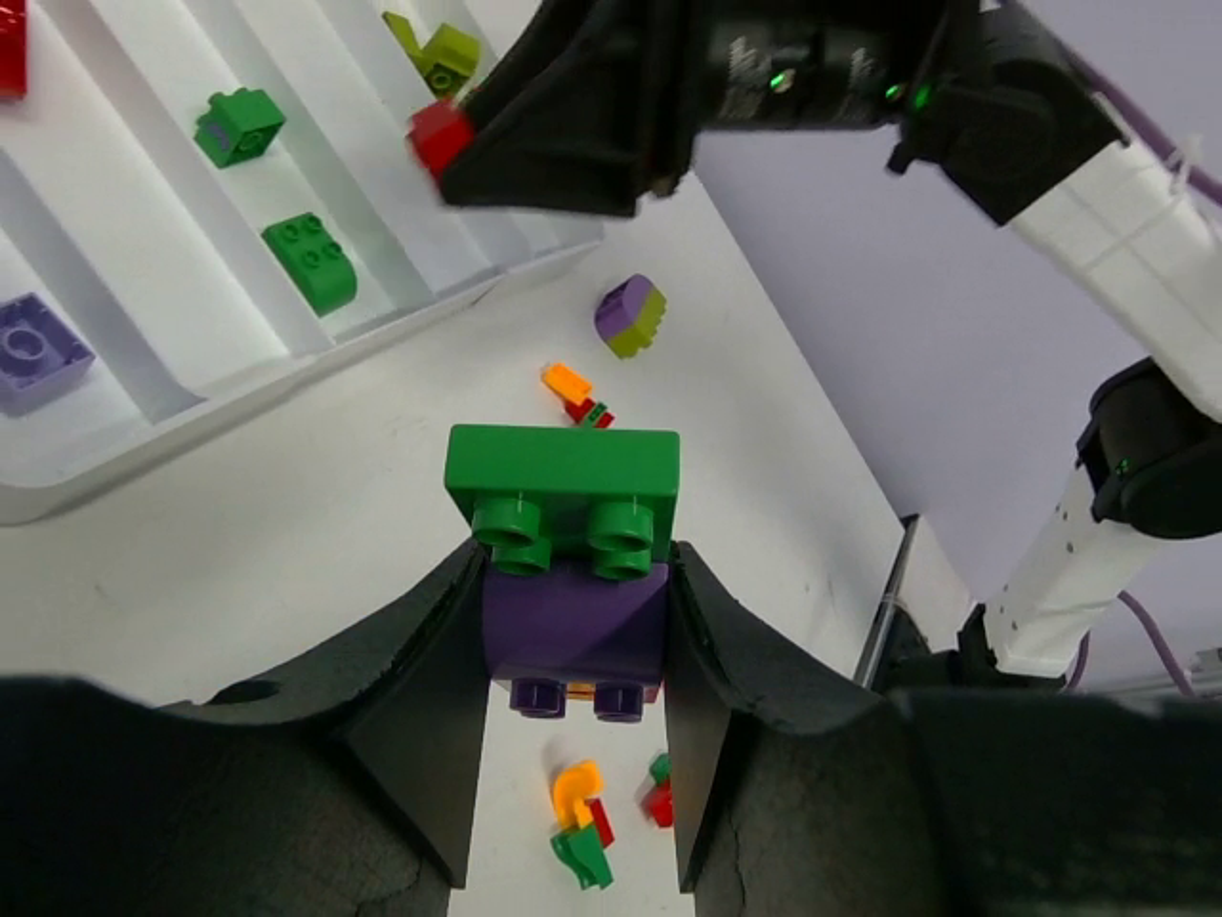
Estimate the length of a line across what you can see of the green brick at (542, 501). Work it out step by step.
Physical size ≈ 3.0 cm
Edge pixels: (454, 498), (675, 507)
Apparent size = √((675 - 454)² + (507 - 498)²) = 221 px
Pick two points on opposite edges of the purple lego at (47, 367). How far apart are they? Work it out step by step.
Physical size ≈ 3.7 cm
Edge pixels: (47, 306), (47, 402)
Apparent size = 402 - 306 = 96 px
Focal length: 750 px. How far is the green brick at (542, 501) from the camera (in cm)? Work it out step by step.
Depth = focal length · physical size / apparent size = 750 · 3.0 / 221 = 10.2 cm
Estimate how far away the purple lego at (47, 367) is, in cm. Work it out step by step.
Depth = focal length · physical size / apparent size = 750 · 3.7 / 96 = 28.9 cm
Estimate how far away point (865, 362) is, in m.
0.881
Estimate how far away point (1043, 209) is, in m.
0.317
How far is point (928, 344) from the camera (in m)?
0.840
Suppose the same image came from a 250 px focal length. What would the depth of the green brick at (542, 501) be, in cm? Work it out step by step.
Depth = focal length · physical size / apparent size = 250 · 3.0 / 221 = 3.4 cm
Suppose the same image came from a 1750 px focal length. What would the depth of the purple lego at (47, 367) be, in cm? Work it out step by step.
Depth = focal length · physical size / apparent size = 1750 · 3.7 / 96 = 67.4 cm
